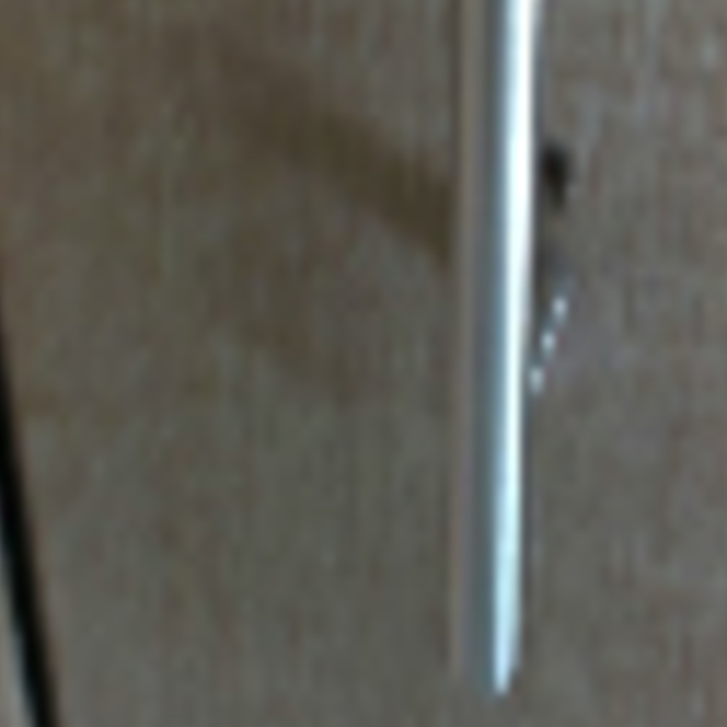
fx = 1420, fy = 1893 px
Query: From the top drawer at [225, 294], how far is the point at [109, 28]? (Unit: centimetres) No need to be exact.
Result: 4 centimetres
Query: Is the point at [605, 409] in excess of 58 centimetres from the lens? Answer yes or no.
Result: no
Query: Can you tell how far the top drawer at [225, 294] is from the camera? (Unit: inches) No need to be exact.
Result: 10 inches
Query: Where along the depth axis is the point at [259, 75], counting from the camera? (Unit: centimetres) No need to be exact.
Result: 25 centimetres
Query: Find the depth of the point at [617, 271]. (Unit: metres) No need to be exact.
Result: 0.25 metres
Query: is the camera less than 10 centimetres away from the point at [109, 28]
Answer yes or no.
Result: no
